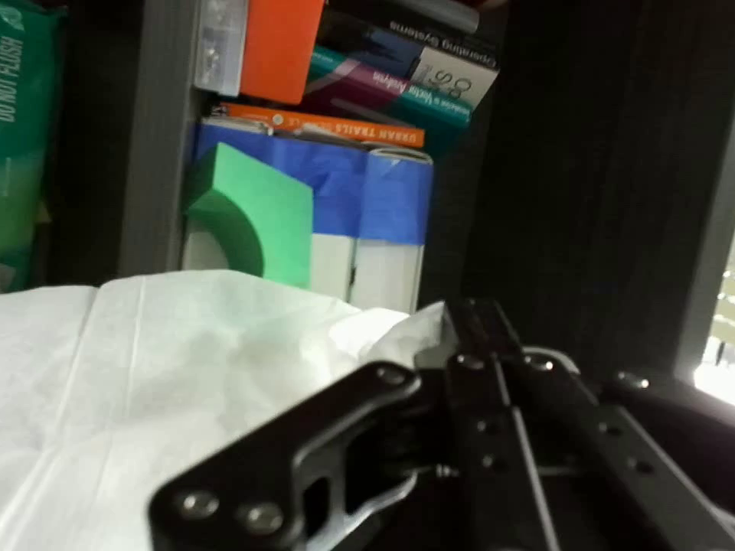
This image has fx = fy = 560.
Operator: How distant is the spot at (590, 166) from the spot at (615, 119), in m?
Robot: around 0.043 m
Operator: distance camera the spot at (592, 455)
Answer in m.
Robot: around 0.090 m
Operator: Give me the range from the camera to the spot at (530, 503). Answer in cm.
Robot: around 7.5 cm
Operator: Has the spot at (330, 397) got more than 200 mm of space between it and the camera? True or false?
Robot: false
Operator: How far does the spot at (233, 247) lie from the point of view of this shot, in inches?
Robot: around 13.6 in
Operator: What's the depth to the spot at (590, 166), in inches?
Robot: around 19.0 in
